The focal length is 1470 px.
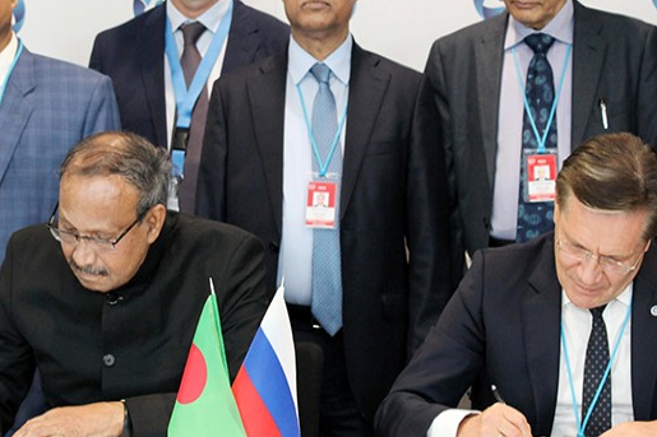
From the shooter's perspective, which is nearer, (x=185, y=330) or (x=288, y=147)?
(x=185, y=330)

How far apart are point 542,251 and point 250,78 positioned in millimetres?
1267

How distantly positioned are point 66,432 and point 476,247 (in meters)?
1.55

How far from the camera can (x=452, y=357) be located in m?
3.36

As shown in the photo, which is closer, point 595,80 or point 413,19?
point 595,80

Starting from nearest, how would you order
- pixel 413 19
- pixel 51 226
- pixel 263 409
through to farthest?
pixel 263 409, pixel 51 226, pixel 413 19

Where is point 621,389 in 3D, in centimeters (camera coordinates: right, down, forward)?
(64, 37, 325)

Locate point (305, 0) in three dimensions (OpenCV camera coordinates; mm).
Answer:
(-66, -627, 4206)

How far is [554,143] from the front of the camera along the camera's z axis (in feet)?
13.9

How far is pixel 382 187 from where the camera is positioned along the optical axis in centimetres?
418

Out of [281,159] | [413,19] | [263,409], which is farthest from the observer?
[413,19]

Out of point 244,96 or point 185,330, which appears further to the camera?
point 244,96

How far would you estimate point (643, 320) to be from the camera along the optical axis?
10.7ft

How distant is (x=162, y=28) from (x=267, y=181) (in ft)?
2.92

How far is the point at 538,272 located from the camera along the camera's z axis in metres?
3.34

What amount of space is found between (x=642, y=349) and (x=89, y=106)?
1851 millimetres

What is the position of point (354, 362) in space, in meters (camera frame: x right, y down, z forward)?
(0.07, 0.40, 4.13)

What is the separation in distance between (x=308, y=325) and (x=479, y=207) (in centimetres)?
60

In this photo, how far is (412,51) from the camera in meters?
5.15

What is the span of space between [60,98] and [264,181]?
65 centimetres

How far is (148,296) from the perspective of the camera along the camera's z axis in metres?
3.48

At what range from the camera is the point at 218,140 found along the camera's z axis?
14.0 feet

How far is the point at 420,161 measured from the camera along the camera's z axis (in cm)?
420
